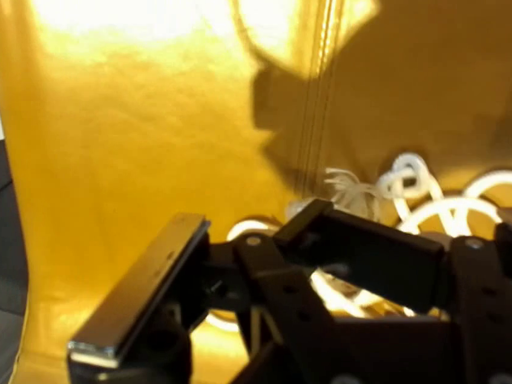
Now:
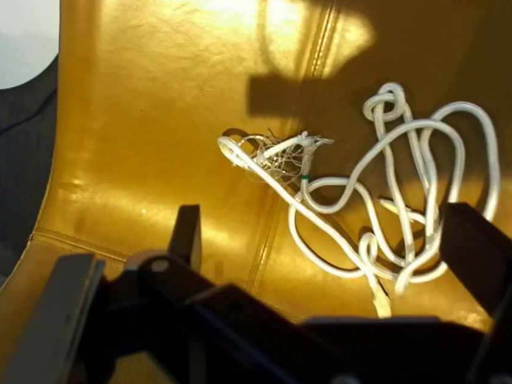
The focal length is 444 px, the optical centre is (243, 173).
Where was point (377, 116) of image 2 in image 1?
[395, 193]
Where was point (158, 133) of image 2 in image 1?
[138, 233]
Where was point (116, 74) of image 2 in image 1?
[78, 174]
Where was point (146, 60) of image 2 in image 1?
[108, 155]
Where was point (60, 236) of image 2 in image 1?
[48, 358]
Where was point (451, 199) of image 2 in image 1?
hidden
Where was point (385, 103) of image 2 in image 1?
[404, 180]
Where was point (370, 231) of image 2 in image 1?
hidden
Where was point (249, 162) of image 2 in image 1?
hidden
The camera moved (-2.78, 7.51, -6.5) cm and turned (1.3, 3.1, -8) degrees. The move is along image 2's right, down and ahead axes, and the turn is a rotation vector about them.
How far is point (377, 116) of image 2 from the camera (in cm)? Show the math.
In image 1: (395, 193)
Lens distortion: small
Without the rotation = (395, 193) rotated by (-1.3, -3.1, 8) degrees = (364, 222)
Disparity in y = 222 - 116 = 106 px
Pixels from centre = 222 - 173 = 49 px
Depth = (focal length * move down - pixels from centre * move ahead) / disparity = (444 * 7.51 - 49 * (-6.5)) / 106 = (3334.44 - (-318.5)) / 106 = 3652.94 / 106 = 34.5 cm
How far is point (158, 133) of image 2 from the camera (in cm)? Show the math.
In image 1: (138, 233)
Lens distortion: small
Without the rotation = (138, 233) rotated by (-1.3, -3.1, 8) degrees = (104, 227)
Disparity in y = 227 - 133 = 94 px
Pixels from centre = 227 - 173 = 54 px
Depth = (focal length * move down - pixels from centre * move ahead) / disparity = (444 * 7.51 - 54 * (-6.5)) / 94 = (3334.44 - (-351)) / 94 = 3685.44 / 94 = 39.2 cm
